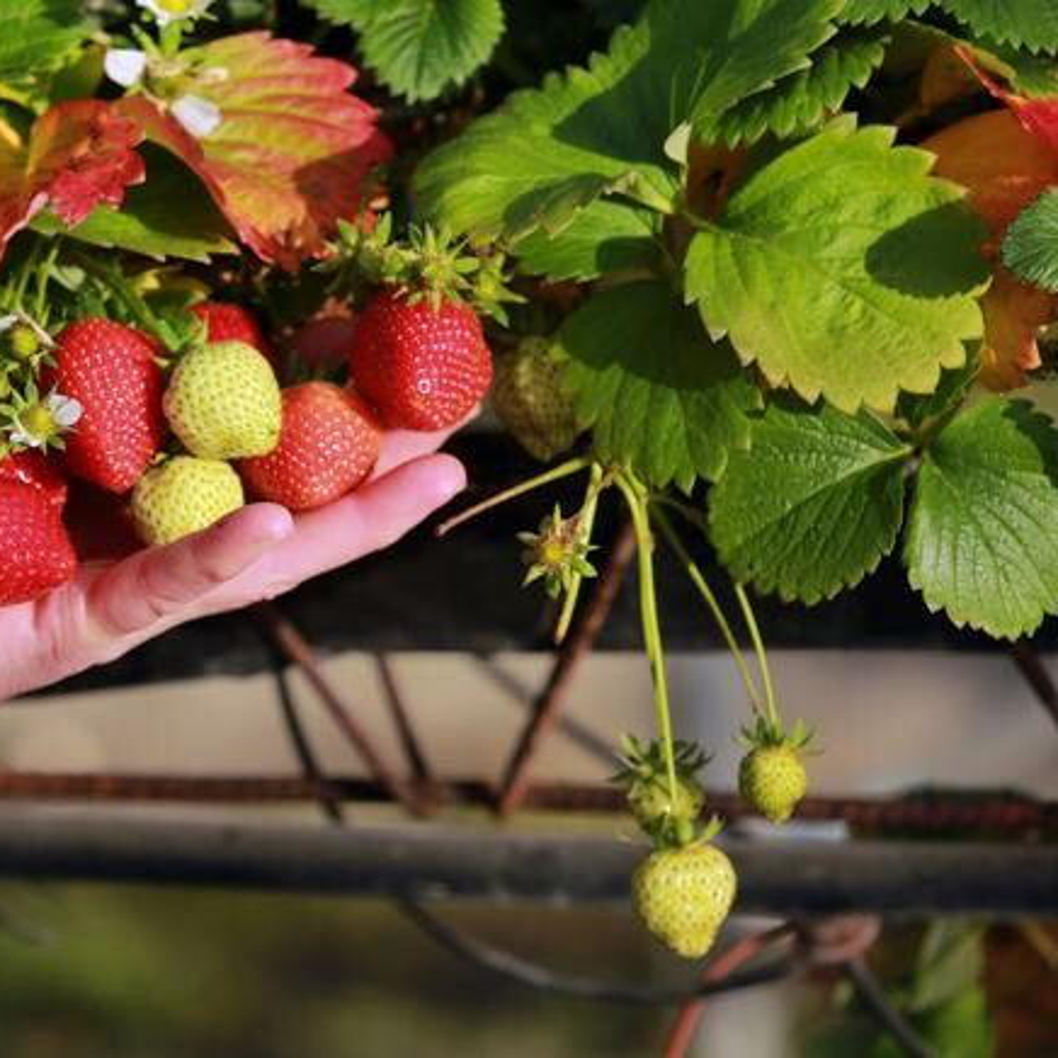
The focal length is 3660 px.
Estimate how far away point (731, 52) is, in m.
0.869
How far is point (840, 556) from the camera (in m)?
0.881
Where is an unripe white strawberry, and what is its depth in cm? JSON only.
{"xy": [224, 401], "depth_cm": 85.6}
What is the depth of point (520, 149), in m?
0.881
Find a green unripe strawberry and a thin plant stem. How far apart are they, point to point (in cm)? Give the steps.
Green unripe strawberry: at (535, 399), depth ≈ 89.4 cm
Thin plant stem: at (651, 622), depth ≈ 90.5 cm
Gap across the image ≈ 6.2 cm
Depth gap = 90.5 - 89.4 = 1.1 cm
Total distance = sqrt(gap across the image^2 + depth gap^2) = sqrt(6.2^2 + 1.1^2) = 6.3 cm
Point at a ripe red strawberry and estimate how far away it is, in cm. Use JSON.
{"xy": [110, 401], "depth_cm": 86.4}
